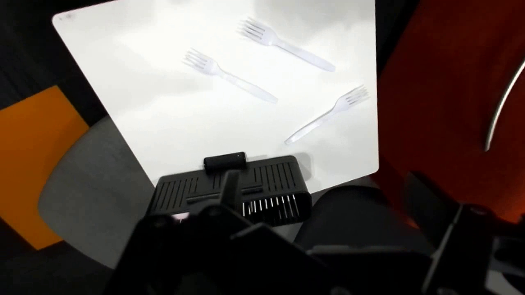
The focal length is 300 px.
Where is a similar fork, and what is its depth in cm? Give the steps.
Pixel: (257, 32)
Edges: (242, 24), (334, 70)
Size in pixels = √((334 − 242)² + (70 − 24)²) = 103 px
Real size ≈ 15.9 cm
Distance from the camera = focal length × real size / size in pixels = 300 × 15.9 / 103 = 46.3 cm
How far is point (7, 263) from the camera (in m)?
1.450
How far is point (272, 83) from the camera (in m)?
0.481
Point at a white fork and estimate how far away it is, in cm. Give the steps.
Pixel: (197, 60)
Edges: (186, 54), (276, 102)
Size in pixels = √((276 − 186)² + (102 − 54)²) = 102 px
Real size ≈ 15.7 cm
Distance from the camera = focal length × real size / size in pixels = 300 × 15.7 / 102 = 46.2 cm
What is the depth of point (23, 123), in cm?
112.5
